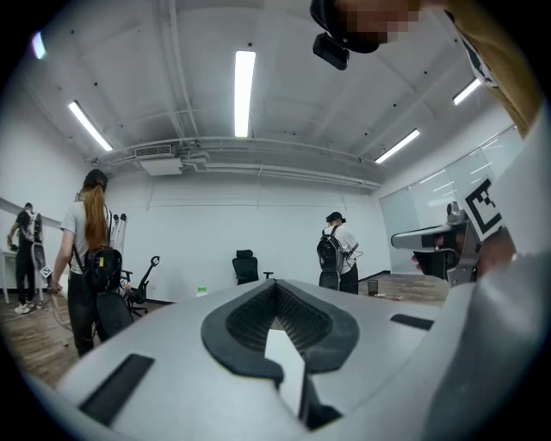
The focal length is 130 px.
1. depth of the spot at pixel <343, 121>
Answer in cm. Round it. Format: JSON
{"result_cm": 242}
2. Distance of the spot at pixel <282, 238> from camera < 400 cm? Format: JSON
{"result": true}
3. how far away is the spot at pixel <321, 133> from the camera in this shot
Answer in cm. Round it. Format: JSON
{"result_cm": 277}
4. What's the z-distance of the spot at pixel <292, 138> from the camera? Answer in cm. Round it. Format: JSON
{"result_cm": 296}
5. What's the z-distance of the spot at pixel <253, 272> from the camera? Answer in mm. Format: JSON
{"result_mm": 2385}
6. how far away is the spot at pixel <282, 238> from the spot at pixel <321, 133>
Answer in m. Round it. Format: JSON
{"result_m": 2.73}
